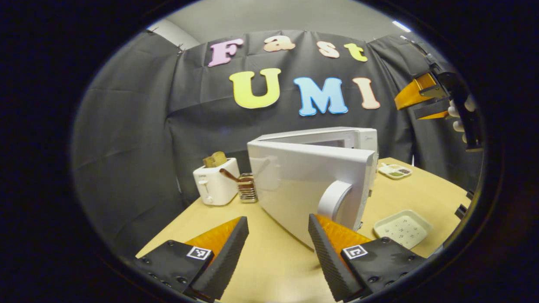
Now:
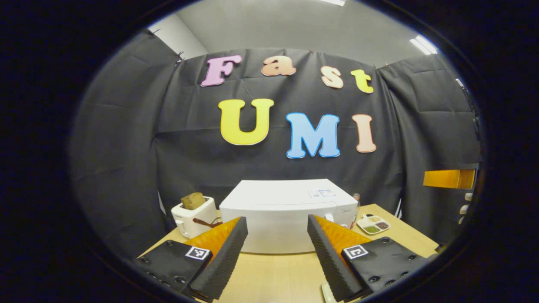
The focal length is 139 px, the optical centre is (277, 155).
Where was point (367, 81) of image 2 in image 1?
[360, 52]
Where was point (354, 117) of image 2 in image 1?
[354, 80]
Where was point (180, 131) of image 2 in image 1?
[194, 106]
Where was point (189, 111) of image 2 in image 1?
[200, 87]
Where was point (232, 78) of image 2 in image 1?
[237, 56]
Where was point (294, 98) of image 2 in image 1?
[298, 66]
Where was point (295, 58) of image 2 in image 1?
[292, 36]
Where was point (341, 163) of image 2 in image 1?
[350, 118]
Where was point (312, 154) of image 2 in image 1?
[322, 111]
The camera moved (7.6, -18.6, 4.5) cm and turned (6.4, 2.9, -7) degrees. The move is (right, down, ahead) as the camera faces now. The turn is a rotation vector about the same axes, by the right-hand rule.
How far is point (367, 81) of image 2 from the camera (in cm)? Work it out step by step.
In image 1: (360, 52)
Lens distortion: too large to triangulate
Depth ≈ 92.3 cm
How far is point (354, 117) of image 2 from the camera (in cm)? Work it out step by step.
In image 1: (354, 80)
Lens distortion: too large to triangulate
Depth ≈ 87.1 cm
